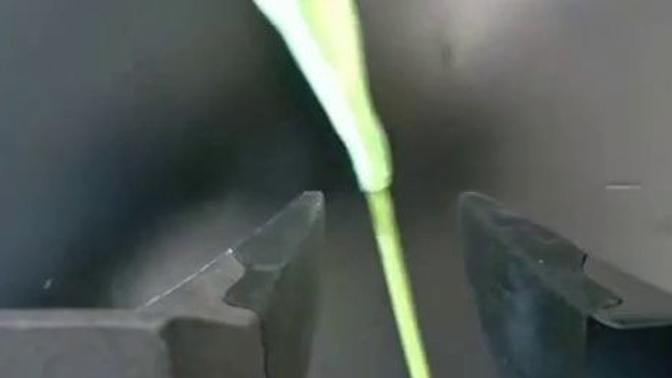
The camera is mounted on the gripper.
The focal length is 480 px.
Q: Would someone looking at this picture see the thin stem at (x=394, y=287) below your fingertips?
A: yes
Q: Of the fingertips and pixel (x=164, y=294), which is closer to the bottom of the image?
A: pixel (x=164, y=294)
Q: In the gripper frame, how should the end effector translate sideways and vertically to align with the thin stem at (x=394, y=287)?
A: right: 2 millimeters; down: 31 millimeters
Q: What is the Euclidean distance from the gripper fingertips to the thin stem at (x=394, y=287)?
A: approx 34 millimeters
